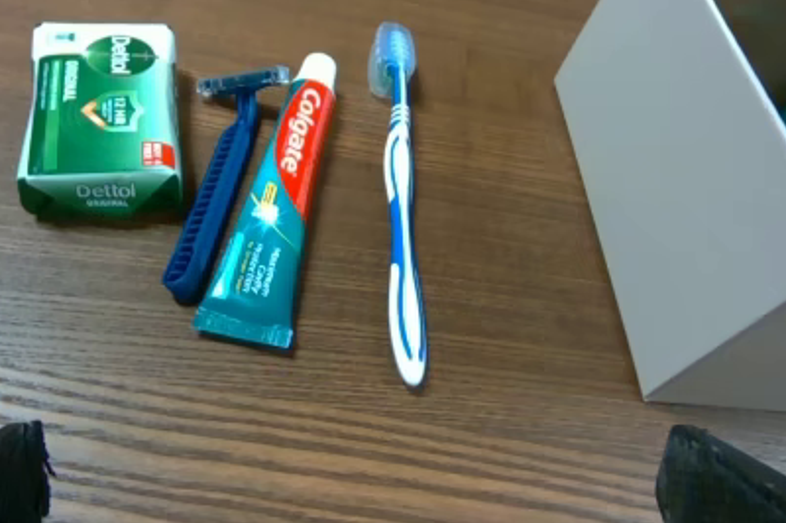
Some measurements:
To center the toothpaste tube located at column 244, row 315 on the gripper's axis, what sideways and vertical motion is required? You'd move 39mm left and 54mm down.
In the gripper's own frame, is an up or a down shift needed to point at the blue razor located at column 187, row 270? You'd move down.
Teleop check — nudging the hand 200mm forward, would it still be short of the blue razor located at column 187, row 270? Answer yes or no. no
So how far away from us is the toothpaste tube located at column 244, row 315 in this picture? The depth is 226mm.
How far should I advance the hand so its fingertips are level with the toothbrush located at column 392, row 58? Still 239mm.
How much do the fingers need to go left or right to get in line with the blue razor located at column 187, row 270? It comes to 60mm left.
